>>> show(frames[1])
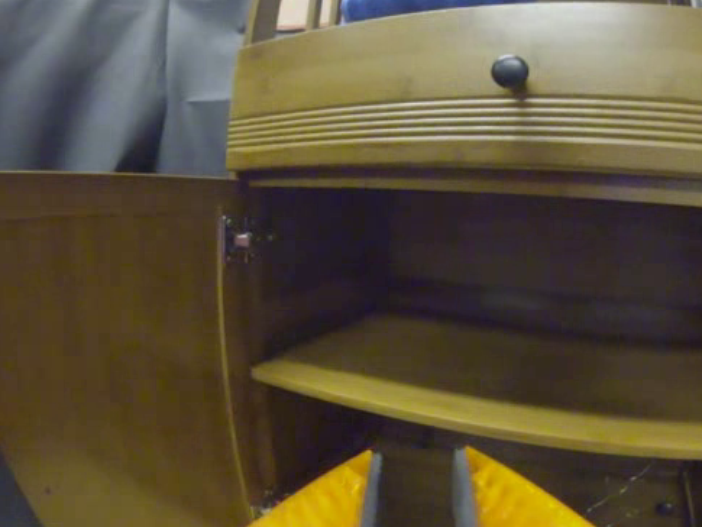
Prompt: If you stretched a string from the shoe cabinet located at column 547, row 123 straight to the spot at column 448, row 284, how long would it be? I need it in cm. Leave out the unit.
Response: 44

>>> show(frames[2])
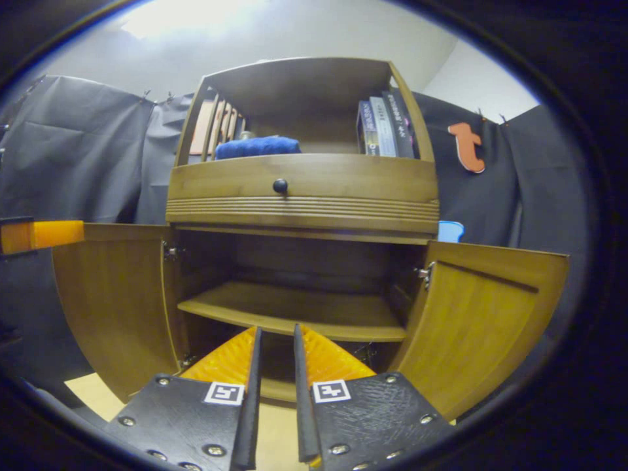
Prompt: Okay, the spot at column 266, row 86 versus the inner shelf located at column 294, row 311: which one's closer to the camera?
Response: inner shelf located at column 294, row 311

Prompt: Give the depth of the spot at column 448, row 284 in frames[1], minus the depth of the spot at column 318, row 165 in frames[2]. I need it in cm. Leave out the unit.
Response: 34

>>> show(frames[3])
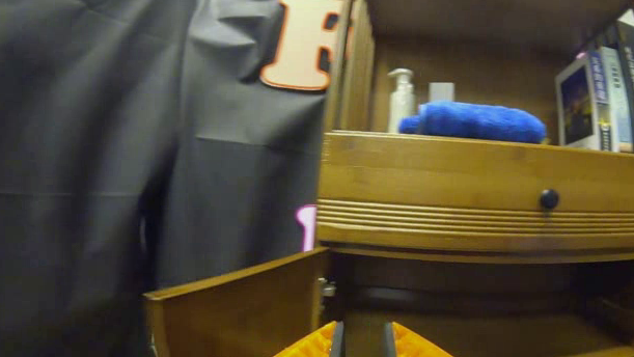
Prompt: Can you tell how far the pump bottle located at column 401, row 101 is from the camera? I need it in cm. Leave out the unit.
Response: 62

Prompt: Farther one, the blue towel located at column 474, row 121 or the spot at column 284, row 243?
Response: spot at column 284, row 243

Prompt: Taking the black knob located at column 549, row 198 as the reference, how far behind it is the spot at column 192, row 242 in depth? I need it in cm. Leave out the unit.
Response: 35

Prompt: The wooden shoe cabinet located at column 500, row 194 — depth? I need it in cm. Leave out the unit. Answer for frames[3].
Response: 33

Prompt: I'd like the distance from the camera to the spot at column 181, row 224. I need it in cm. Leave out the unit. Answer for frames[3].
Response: 65

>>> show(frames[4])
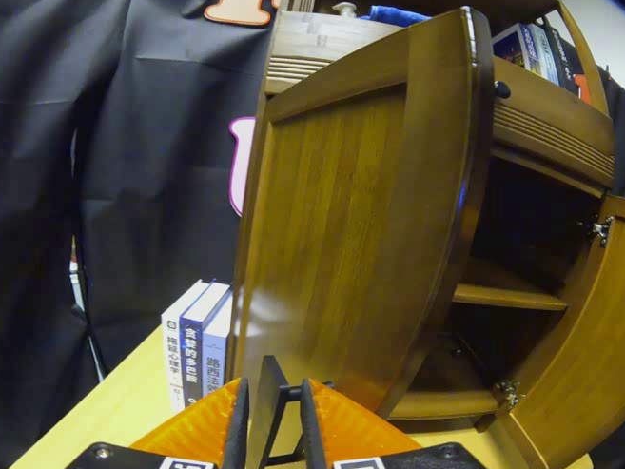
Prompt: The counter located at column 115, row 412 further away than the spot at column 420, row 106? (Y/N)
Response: Y

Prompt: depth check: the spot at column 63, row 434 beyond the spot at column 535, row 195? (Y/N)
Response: N

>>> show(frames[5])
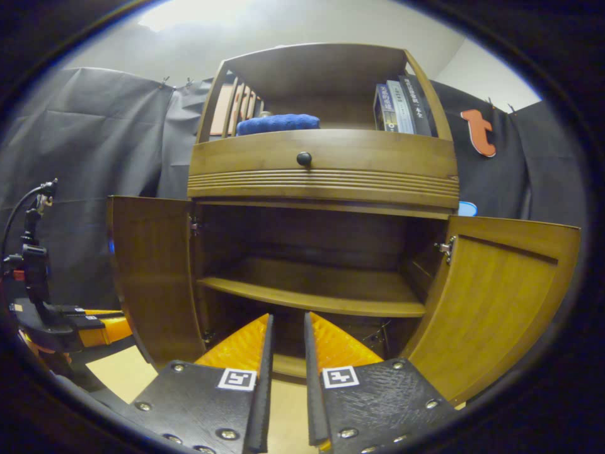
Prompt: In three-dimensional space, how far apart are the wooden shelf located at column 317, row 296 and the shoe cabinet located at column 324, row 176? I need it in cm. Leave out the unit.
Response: 27

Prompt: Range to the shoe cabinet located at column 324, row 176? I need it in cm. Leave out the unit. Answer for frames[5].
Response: 32

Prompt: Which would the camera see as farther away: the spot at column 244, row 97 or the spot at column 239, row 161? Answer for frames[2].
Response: spot at column 244, row 97

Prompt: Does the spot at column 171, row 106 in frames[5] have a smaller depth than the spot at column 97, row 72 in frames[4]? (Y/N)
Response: N

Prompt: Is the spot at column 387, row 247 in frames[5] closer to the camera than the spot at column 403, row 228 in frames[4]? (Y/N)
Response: N

